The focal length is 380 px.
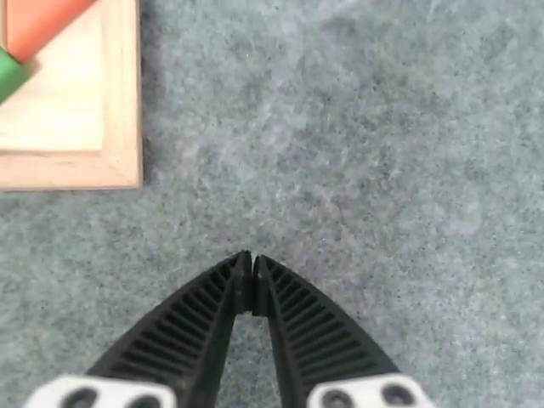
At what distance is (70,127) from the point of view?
0.122 metres

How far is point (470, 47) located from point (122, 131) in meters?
0.138

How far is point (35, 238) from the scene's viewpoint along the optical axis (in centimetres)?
11.9

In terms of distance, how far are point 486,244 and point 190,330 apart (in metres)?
0.122

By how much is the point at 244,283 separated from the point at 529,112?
138 mm

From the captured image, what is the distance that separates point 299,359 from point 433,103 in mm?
114

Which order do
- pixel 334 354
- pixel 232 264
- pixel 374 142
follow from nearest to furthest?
pixel 334 354
pixel 232 264
pixel 374 142

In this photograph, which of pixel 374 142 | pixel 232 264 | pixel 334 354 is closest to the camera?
pixel 334 354

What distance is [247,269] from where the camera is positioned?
0.401 ft

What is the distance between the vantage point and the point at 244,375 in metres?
0.129

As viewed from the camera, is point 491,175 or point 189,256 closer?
point 189,256

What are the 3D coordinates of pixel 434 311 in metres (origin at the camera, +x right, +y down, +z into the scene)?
(0.059, 0.041, 0.148)

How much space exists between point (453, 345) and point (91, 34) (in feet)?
0.558

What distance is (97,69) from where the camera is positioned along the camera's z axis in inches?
4.90

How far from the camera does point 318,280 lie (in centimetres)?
13.8

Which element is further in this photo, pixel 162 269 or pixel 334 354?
pixel 162 269

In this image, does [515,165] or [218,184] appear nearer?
[218,184]

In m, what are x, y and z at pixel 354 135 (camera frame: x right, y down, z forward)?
(0.028, -0.026, 0.144)

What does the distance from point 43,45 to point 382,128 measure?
11.8 cm

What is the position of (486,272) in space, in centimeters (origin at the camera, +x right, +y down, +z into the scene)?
(8.2, 2.7, 15.3)

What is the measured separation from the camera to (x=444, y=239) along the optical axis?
0.150 metres

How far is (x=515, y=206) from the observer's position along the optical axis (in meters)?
0.158

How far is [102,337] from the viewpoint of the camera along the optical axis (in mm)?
122
